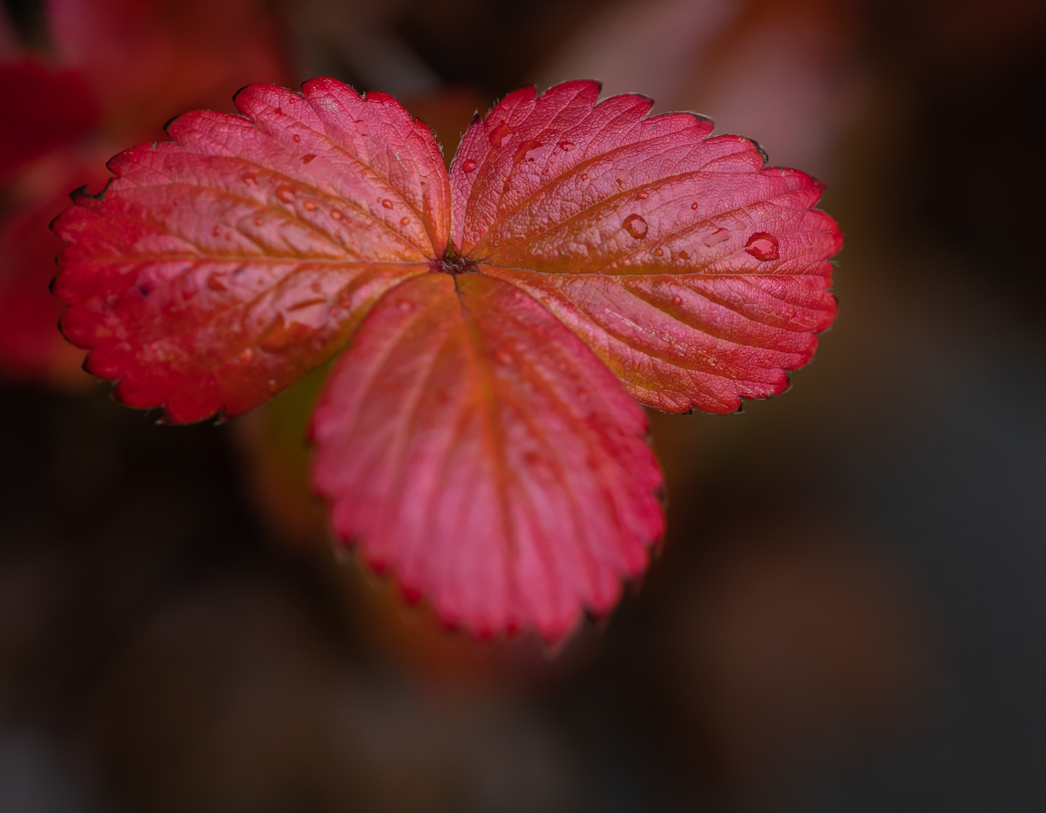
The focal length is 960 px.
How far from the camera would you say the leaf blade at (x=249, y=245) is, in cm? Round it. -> 10
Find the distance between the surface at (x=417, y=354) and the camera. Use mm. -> 95
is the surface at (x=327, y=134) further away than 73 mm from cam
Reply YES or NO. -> YES
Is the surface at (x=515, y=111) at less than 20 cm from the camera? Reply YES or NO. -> YES
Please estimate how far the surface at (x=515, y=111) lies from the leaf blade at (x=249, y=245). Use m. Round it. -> 0.03
